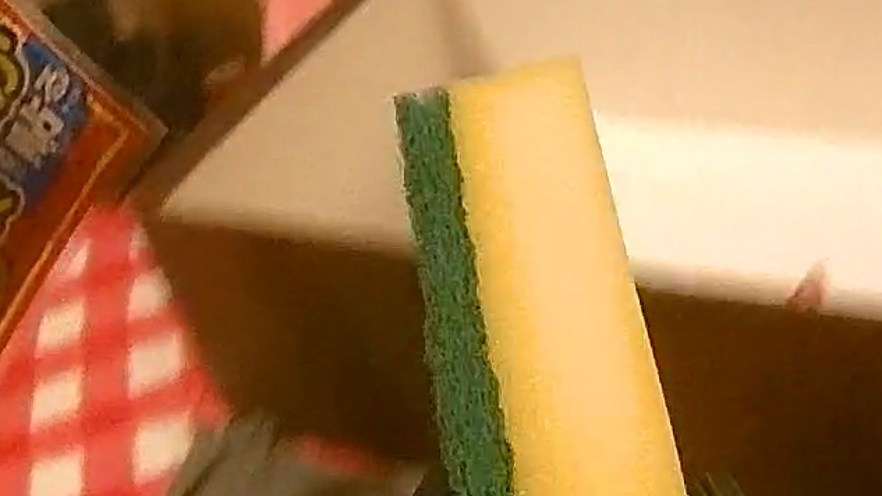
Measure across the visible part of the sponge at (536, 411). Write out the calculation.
True span ≈ 2.9 cm
Endpoints: (440, 435), (657, 383)
Span in pixels = sqrt((657 - 440)^2 + (435 - 383)^2) = 223 px
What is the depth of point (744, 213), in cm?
48.6
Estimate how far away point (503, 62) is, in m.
0.56
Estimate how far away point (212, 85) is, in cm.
65.8
